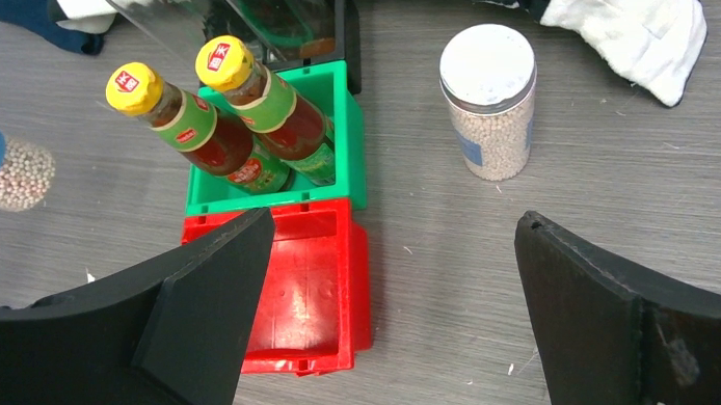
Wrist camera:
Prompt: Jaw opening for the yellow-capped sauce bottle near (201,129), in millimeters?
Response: 42 millimeters.

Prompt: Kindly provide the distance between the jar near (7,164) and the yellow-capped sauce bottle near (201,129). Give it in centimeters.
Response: 17 centimeters.

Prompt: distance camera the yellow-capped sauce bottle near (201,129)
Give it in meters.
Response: 0.31 meters.

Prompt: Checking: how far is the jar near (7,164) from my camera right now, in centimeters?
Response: 34 centimeters.

